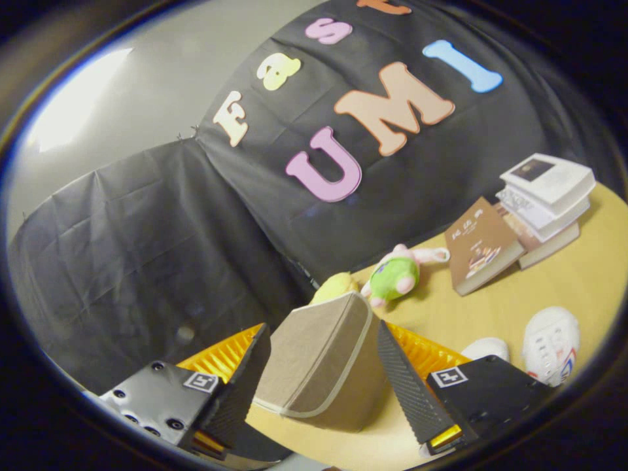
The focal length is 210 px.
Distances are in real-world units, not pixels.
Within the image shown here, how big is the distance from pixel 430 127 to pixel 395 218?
43.1 cm

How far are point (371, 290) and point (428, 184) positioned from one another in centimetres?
48.7

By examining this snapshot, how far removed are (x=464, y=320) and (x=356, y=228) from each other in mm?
656

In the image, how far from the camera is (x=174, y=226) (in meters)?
0.838

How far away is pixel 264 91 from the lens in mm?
796

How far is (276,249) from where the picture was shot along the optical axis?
1.128 m

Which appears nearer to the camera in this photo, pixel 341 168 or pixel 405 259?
pixel 405 259

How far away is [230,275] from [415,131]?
0.994 m

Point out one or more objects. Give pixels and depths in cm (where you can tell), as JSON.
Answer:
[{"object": "table", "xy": [556, 281]}, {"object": "beige storage box", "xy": [320, 360], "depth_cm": 22.4}]

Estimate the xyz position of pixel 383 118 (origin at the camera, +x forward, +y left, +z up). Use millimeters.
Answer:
(641, -242, 494)

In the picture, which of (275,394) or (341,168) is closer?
(275,394)

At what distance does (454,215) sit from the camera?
26.68 inches

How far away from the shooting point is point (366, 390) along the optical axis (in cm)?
22.9

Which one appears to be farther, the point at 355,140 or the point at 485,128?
the point at 355,140

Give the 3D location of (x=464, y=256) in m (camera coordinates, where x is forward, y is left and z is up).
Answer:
(0.390, -0.331, -0.049)

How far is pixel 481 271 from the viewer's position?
30.6 centimetres

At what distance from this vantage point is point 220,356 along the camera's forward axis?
0.090m

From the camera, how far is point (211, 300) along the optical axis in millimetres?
777
